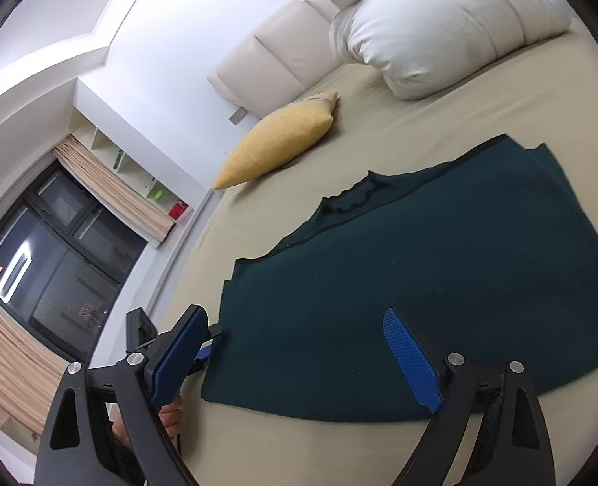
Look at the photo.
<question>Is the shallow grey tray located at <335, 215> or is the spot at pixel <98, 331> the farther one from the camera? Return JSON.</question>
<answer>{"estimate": null}</answer>
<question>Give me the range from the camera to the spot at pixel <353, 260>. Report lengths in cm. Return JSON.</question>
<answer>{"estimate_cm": 27.7}</answer>
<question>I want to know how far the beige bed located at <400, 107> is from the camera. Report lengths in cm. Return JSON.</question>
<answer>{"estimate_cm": 43.8}</answer>
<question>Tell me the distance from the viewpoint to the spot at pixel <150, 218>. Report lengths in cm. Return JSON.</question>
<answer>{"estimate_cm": 218.6}</answer>
